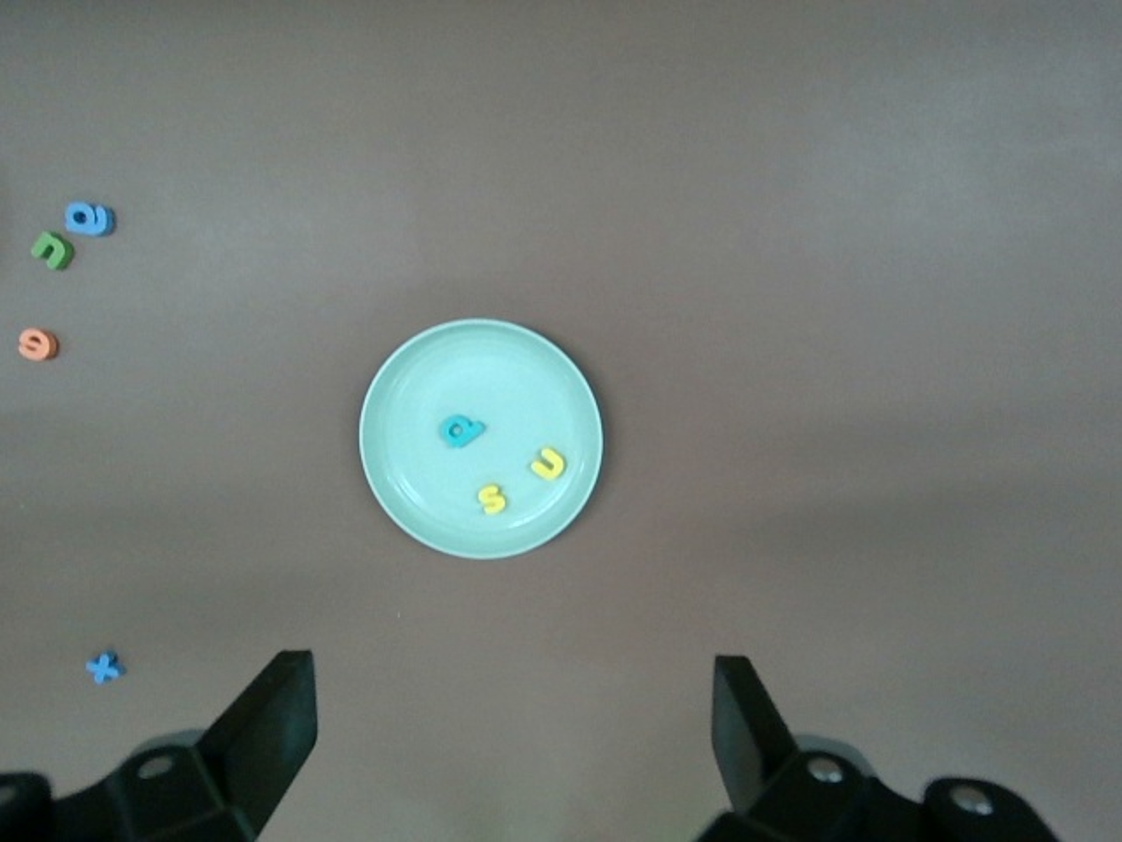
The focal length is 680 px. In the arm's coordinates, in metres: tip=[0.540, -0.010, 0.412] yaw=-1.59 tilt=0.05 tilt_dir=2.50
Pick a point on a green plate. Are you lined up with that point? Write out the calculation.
Green plate: at (404, 499)
Spot straight below the gripper: (561, 420)
Error right in the picture ≈ -0.135 m
Error up in the picture ≈ -0.067 m
Picture right, in the arm's axes = (cos(yaw), sin(yaw)) = (cos(-1.59), sin(-1.59)) = (-0.019, -1.000)
Picture up, in the arm's axes = (-sin(yaw), cos(yaw)) = (1.000, -0.019)
Move = error right × picture right + error up × picture up = -0.135 × (-0.019, -1.000) + (-0.067) × (1.000, -0.019) = (-0.064, 0.136) m
Goal = tip + move = (0.540, -0.010) + (-0.064, 0.136) = (0.476, 0.126) m
Length of the move = √((-0.064)² + 0.136²) = 0.150 m
Lined up (within 0.02 m)? 0.150 ≥ 0.02, so no
